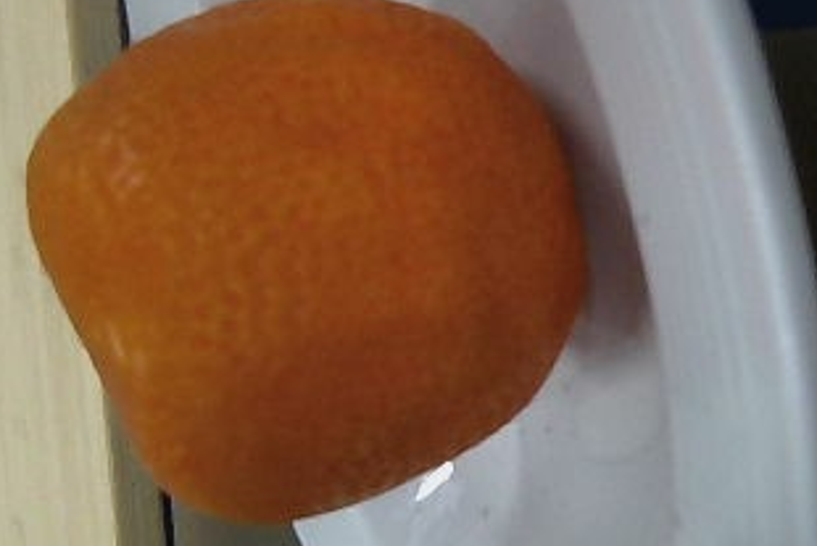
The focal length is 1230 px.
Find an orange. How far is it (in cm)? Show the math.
Pixel: (309, 259)
Edge pixels: (87, 355), (551, 123)
Size in the image = √((551 - 87)² + (355 - 123)²) = 519 px
Actual size ≈ 6.9 cm
Depth = focal length · actual size / size in the image = 1230 · 6.9 / 519 = 16.4 cm
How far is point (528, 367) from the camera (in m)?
0.172
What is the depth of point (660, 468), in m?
0.183
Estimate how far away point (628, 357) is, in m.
0.186
